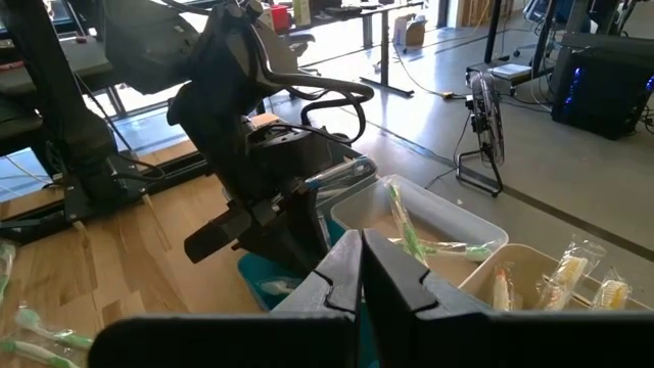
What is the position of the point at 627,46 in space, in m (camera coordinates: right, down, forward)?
(1.915, -0.893, 2.128)

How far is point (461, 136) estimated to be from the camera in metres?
2.451

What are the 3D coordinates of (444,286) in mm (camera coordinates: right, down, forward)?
(23, 21, 67)

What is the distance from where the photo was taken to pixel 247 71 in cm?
23.7

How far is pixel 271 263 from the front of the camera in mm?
394

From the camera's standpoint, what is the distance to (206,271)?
447 millimetres

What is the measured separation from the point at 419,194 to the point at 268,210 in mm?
239

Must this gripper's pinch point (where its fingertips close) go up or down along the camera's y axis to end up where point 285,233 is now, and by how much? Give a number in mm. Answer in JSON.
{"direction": "down", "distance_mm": 27}

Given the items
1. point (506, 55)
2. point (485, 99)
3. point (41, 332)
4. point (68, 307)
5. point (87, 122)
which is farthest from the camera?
point (506, 55)

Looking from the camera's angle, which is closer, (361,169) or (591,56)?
(361,169)

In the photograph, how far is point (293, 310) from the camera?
5.7 centimetres

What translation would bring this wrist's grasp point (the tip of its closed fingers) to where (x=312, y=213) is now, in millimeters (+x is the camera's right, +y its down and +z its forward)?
(-31, 10, 210)

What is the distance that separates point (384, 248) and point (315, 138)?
214mm

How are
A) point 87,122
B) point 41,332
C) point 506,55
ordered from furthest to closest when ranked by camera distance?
1. point 506,55
2. point 87,122
3. point 41,332

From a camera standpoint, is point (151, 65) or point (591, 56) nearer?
point (151, 65)

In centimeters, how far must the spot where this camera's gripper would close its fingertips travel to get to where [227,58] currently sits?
18.9

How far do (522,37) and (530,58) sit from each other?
71.4cm

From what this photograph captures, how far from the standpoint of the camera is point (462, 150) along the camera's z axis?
2.289 meters

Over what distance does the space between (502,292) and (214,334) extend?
335 millimetres

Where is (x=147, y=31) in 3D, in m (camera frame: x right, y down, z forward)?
(-0.158, -0.129, 0.277)

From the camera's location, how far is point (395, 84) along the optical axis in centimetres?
342.3

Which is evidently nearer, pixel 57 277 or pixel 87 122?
pixel 57 277

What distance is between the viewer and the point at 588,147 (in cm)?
218.9

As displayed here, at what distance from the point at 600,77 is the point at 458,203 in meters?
1.459

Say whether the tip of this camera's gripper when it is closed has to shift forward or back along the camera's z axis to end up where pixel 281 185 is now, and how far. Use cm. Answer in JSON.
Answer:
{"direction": "forward", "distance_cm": 19.2}

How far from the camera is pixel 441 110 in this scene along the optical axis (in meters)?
2.861

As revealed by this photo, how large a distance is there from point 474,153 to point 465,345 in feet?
7.775
